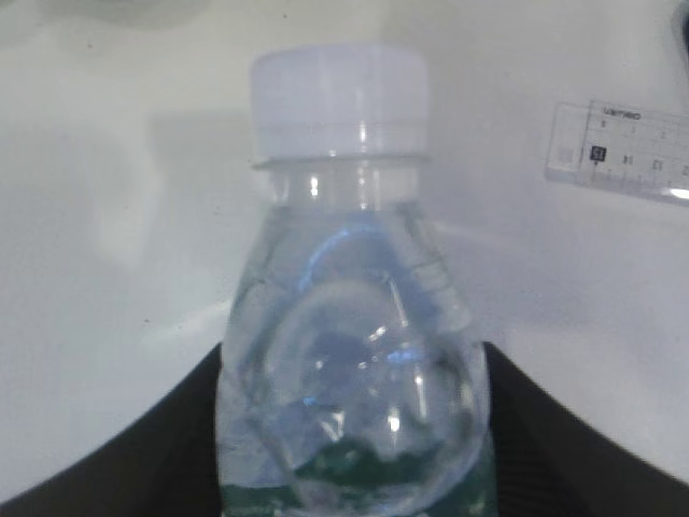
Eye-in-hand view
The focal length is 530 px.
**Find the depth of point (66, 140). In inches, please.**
7.9 inches

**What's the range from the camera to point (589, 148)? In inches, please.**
7.2 inches

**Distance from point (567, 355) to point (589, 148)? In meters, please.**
0.072 meters

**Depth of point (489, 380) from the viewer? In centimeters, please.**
9.9 centimeters

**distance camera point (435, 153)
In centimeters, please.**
19.3 centimeters

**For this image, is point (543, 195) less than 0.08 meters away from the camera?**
No

